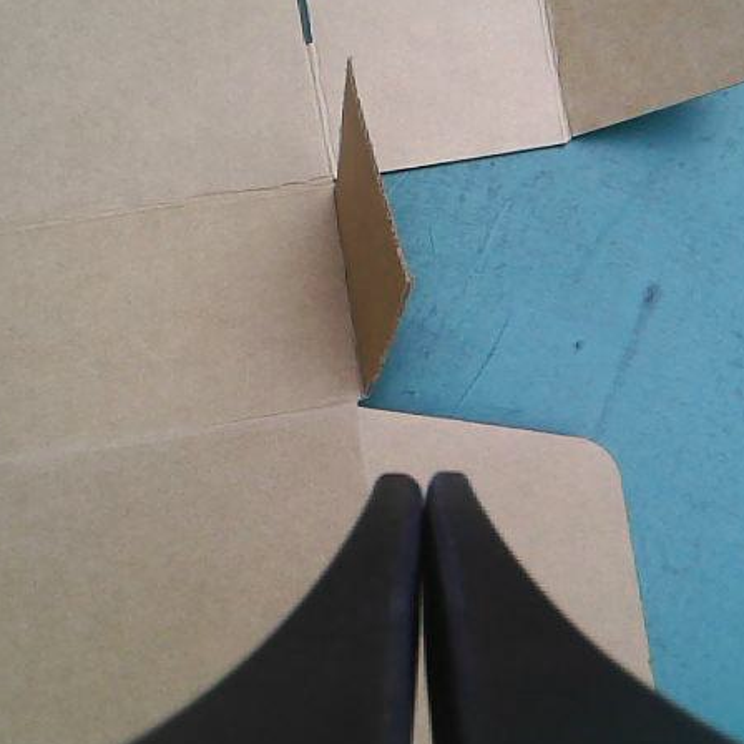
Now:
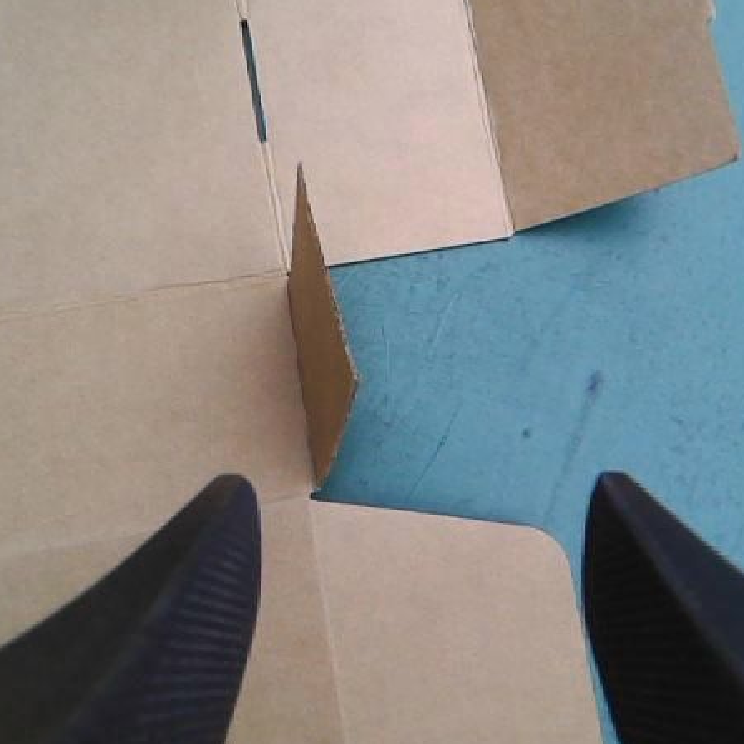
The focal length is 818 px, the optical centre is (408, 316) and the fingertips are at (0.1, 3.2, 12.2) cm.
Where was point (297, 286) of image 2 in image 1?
[346, 192]
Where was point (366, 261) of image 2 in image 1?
[415, 168]
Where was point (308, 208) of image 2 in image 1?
[358, 106]
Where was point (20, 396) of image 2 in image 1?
[68, 301]
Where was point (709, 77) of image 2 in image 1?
out of view
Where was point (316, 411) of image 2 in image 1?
[364, 318]
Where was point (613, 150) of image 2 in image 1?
[681, 47]
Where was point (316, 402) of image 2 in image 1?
[364, 309]
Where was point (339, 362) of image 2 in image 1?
[391, 266]
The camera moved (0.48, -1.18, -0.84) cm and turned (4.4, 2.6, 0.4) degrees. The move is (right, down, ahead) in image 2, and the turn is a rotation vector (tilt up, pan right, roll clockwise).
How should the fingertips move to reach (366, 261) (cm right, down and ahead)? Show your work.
In image 1: (415, 168)
Lens distortion: small
Without the rotation = (415, 168) rotated by (-4.4, -2.6, -0.4) degrees = (377, 232)
Disparity in y = 232 - 261 = -29 px
Pixels from centre = 232 - 316 = -84 px
Depth = (focal length * move down - pixels from centre * move ahead) / disparity = (818 * (-1.18) - (-84) * (-0.84)) / (-29) = (-965.24 - 70.56) / (-29) = -1035.8 / (-29) = 35.7 cm
Right of the camera = (x - centre x) * depth / focal length = (366 - 408) * 35.7 / 818 = -1.8 cm
Down from the camera = (y - centre y) * depth / focal length = (261 - 316) * 35.7 / 818 = -2.4 cm
From the fingertips = (right, down, depth) - fingertips = (-1.8, -2.4, 35.7) - (0.1, 3.2, 12.2) = (-1.9, -5.6, 23.5) cm
Between the fingers? no
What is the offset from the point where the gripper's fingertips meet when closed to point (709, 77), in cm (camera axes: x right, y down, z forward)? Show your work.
In image 1: out of view, so can't triangulate
Estimated depth ~ 32.7 cm
Right of the camera = (x - centre x) * depth / focal length = (709 - 408) * 32.7 / 818 = 12.0 cm
Down from the camera = (y - centre y) * depth / focal length = (77 - 316) * 32.7 / 818 = -9.6 cm
From the fingertips = (right, down, depth) - fingertips = (12.0, -9.6, 32.7) - (0.1, 3.2, 12.2) = (11.9, -12.8, 20.5) cm
Between the fingers? no
